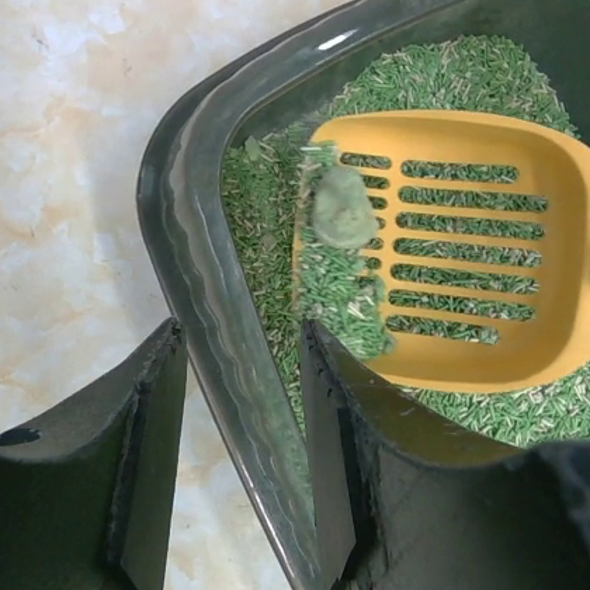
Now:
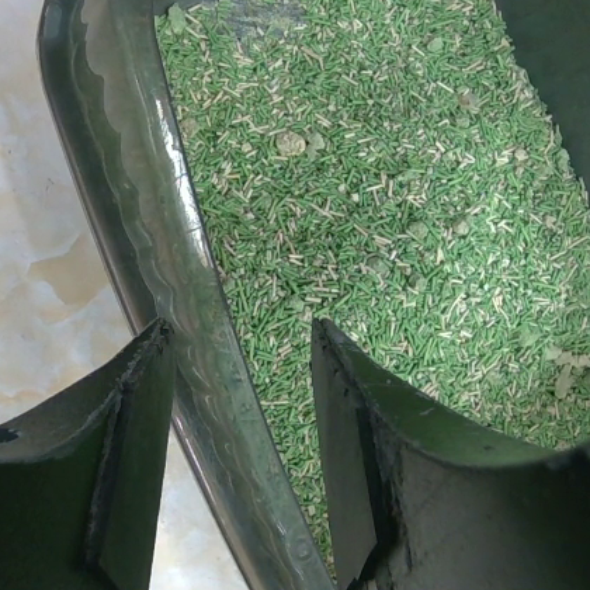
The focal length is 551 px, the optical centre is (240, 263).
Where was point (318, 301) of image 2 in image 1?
hidden
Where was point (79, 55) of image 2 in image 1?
[168, 211]
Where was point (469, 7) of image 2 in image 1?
[529, 103]
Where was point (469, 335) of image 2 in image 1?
[551, 424]
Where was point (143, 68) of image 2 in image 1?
[216, 232]
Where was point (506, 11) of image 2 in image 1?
[568, 103]
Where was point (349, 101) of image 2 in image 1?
hidden
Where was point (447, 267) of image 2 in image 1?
hidden
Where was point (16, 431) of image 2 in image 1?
on the gripper
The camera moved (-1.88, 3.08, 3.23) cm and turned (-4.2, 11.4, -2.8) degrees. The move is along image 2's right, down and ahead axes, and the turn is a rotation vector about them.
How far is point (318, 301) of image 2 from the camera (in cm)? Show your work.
In image 1: hidden, so can't triangulate
Depth ~ 24.0 cm
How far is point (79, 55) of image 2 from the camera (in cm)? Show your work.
In image 1: (168, 211)
Lens distortion: small
With the camera's turn undone = (168, 211) rotated by (4.2, -11.4, 2.8) degrees = (54, 160)
Parallax in y = 160 - 55 = 105 px
Pixels from centre = 160 - 263 = -103 px
Depth = (focal length * move down - pixels from centre * move ahead) / parallax = (551 * 3.08 - (-103) * 3.23) / 105 = (1697.08 - (-332.69)) / 105 = 2029.77 / 105 = 19.3 cm
